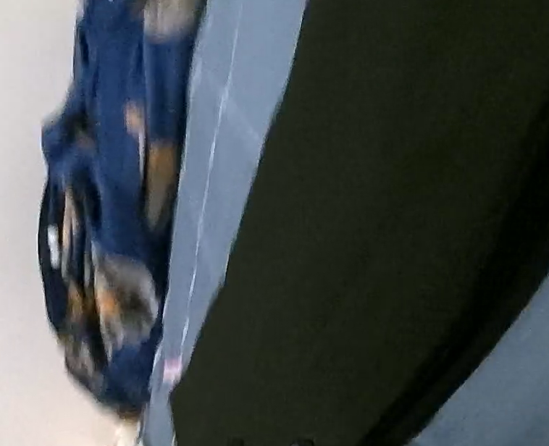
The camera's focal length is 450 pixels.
Q: Estimate how far from the lens the point at (445, 238) is. Answer in inches.
A: 4.6 inches
Q: Estimate how far from the lens the pants @ (410, 174) is. Answer in inches.
A: 5.2 inches
Q: Estimate how far from the lens the point at (69, 305) is. Answer in inches.
A: 24.9 inches
Q: Estimate how far from the lens the point at (542, 334) is. Answer in inches.
A: 3.6 inches
Q: Estimate how far from the lens the point at (56, 313) is. Answer in inches.
A: 25.2 inches
Q: Estimate how far from the lens the point at (387, 132) is. Answer in inches.
A: 5.6 inches
Q: Depth to the point at (337, 422), please. Answer in inches.
A: 6.1 inches
Q: How much distance separates the camera from the point at (463, 133)? Answer in inches.
A: 4.4 inches
